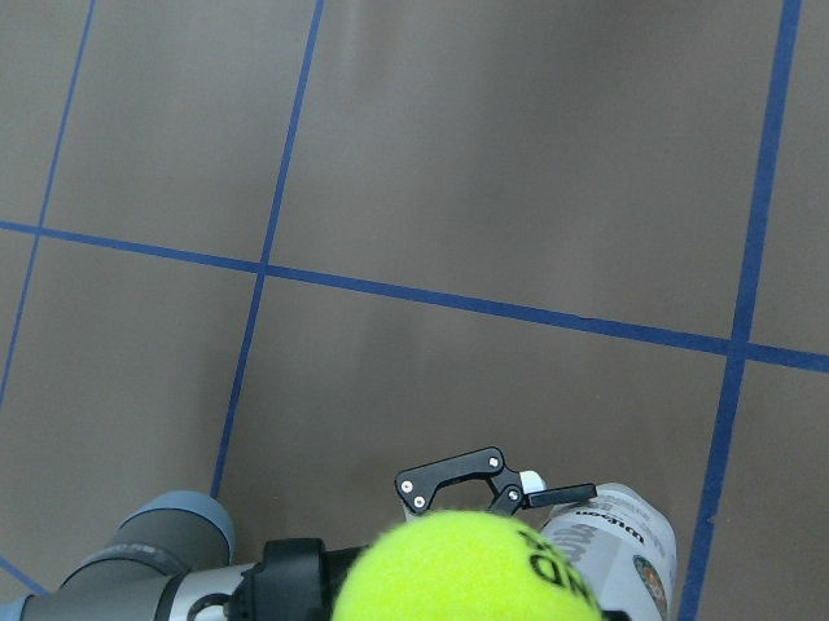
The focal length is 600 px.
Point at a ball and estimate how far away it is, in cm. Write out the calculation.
Position in the image: (464, 566)
Opposite edges: (352, 566), (571, 566)
Span in pixels = 571 - 352 = 219 px
Actual span: about 4.6 cm
Depth = focal length * actual span / span in pixels = 600 * 4.6 / 219 = 12.6 cm
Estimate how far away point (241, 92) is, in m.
0.61
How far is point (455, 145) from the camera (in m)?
0.48
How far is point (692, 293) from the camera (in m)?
0.38
